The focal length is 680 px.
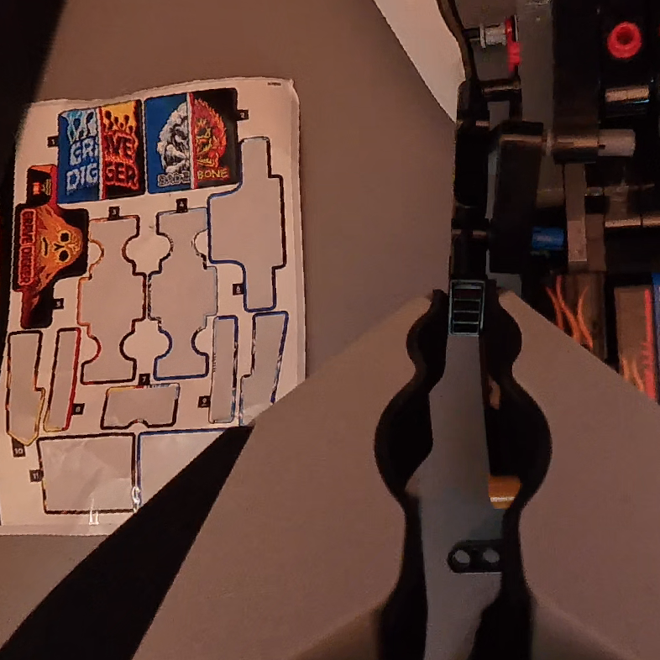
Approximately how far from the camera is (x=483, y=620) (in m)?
0.183

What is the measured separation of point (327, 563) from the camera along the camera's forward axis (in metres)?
0.074

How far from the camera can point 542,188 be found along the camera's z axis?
13.3 cm

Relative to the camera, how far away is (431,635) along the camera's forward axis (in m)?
0.188

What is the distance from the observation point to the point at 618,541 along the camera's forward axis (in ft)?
0.231

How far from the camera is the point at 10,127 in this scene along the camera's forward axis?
260mm
